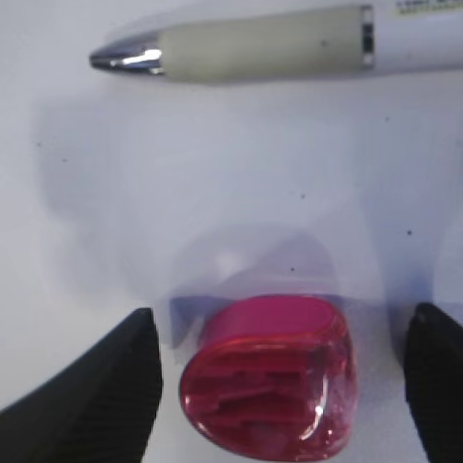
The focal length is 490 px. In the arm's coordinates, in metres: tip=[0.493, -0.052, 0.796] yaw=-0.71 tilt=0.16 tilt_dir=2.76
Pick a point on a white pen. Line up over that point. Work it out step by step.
White pen: pixel (343, 43)
Spot straight below the gripper: (280, 319)
Error right in the image ≈ 0.011 m
Error up in the image ≈ 0.066 m
Image right, in the arm's axes = (cos(yaw), sin(yaw)) = (cos(-0.71), sin(-0.71)) = (0.758, -0.652)
Image up, in the arm's axes = (-sin(yaw), cos(yaw)) = (0.652, 0.758)
Move = error right · image right + error up · image up = 0.011 · (0.758, -0.652) + 0.066 · (0.652, 0.758) = (0.051, 0.043) m
Goal = tip + move = (0.493, -0.052) + (0.051, 0.043) = (0.544, -0.009) m
Distance to move = √(0.051² + 0.043²) = 0.067 m
Already lined up (within 0.02 m)? 0.067 ≥ 0.02, so no
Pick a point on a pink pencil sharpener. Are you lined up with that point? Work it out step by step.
Pink pencil sharpener: pixel (269, 382)
Spot straight below the gripper: (280, 319)
Error right in the image ≈ 0.000 m
Error up in the image ≈ -0.006 m
Image right, in the arm's axes = (cos(yaw), sin(yaw)) = (cos(-0.71), sin(-0.71)) = (0.758, -0.652)
Image up, in the arm's axes = (-sin(yaw), cos(yaw)) = (0.652, 0.758)
Move = error right · image right + error up · image up = 0.000 · (0.758, -0.652) + (-0.006) · (0.652, 0.758) = (-0.004, -0.005) m
Goal = tip + move = (0.493, -0.052) + (-0.004, -0.005) = (0.489, -0.057) m
Distance to move = √((-0.004)² + (-0.005)²) = 0.006 m
Lined up (within 0.02 m)? 0.006 < 0.02, so yes
